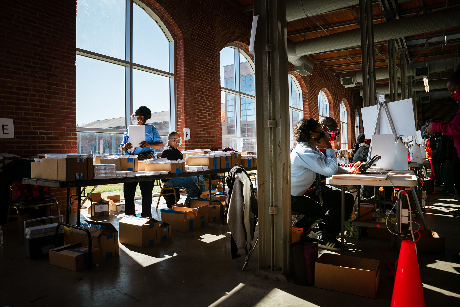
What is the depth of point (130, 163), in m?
3.19
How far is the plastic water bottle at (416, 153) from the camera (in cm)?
414.1
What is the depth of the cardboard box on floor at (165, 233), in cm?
313.3
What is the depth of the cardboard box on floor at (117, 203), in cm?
481.6
